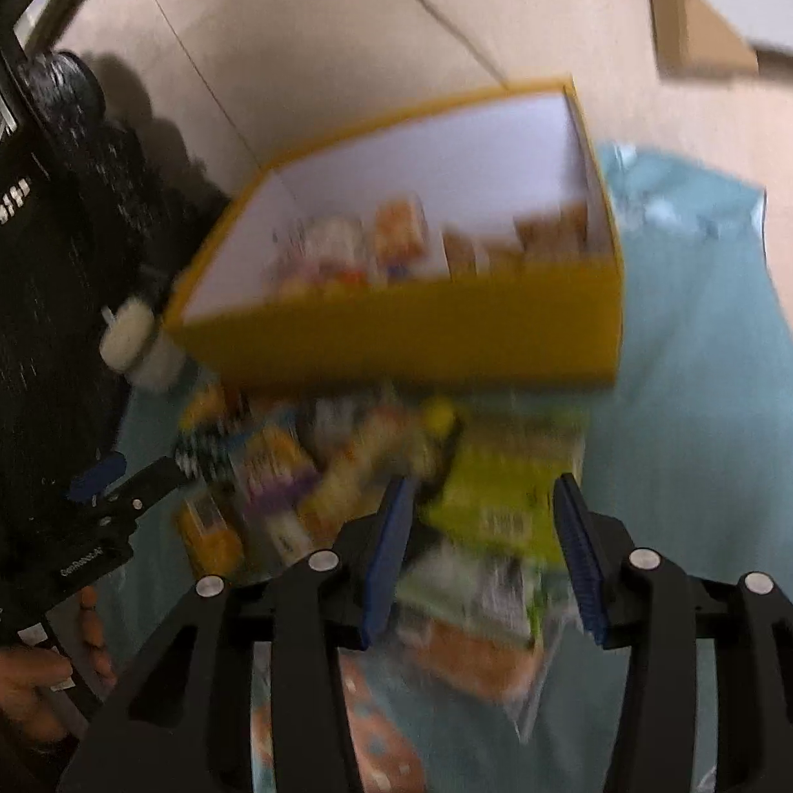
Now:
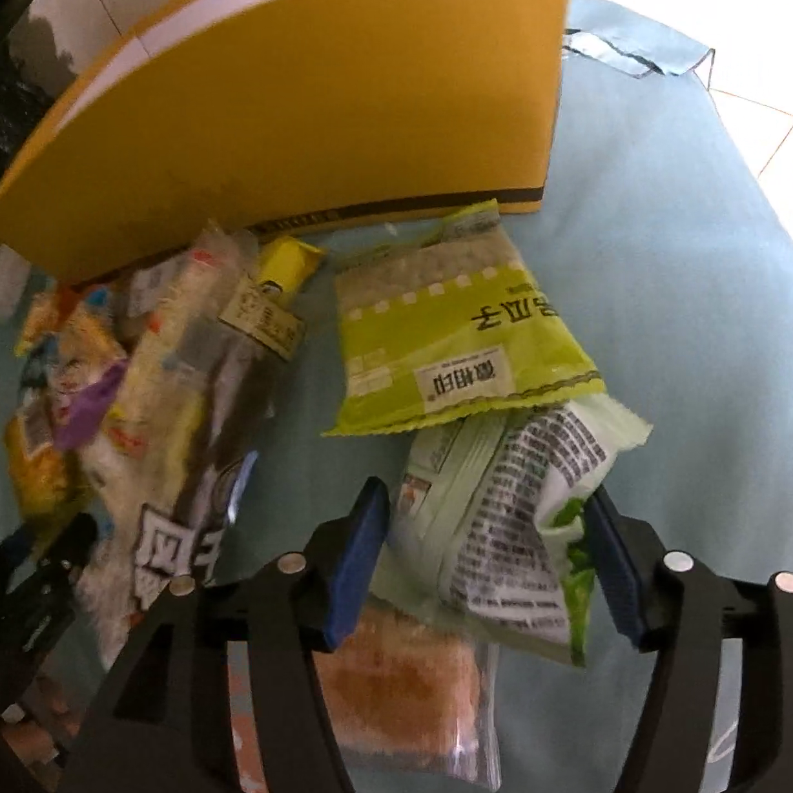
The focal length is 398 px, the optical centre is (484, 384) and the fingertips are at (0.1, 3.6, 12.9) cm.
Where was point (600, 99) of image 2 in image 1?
[666, 275]
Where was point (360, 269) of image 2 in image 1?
[487, 430]
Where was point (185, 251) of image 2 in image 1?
[360, 397]
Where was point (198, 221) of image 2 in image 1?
[368, 376]
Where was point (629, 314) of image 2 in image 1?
[670, 475]
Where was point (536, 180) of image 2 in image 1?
[610, 365]
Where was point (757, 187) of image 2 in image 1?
[790, 339]
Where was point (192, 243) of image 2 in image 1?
[364, 391]
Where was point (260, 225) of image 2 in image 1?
[416, 384]
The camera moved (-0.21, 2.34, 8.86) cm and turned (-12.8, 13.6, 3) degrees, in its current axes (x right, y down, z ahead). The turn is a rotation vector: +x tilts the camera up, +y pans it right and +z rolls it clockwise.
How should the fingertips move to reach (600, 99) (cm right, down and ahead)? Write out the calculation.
Match in image 1: (666, 275)
Lens distortion: too large to triangulate
Depth ≈ 19.5 cm
Right of the camera ≈ 7.3 cm
Down from the camera ≈ -17.9 cm
From the fingertips = (right, down, depth) − fingertips = (7.3, -17.9, 19.5) − (0.1, 3.6, 12.9) = (7.2, -21.5, 6.6) cm
Is that point where the fingertips would close? no
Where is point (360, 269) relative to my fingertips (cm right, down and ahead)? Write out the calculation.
Match in image 1: (487, 430)
Lens distortion: too large to triangulate
Depth ≈ 14.4 cm
Right of the camera ≈ -4.8 cm
Down from the camera ≈ -4.4 cm
From the fingertips = (right, down, depth) − fingertips = (-4.8, -4.4, 14.4) − (0.1, 3.6, 12.9) = (-4.9, -8.0, 1.5) cm
Is that point where the fingertips would close? no
